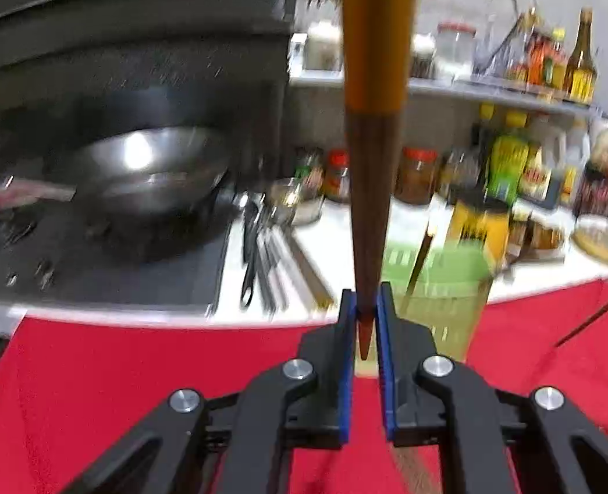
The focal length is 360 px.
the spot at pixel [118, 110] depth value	27.0 in
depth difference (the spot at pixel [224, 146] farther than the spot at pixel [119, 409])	12.3 in
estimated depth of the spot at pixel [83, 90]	25.6 in
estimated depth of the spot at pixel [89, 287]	19.1 in
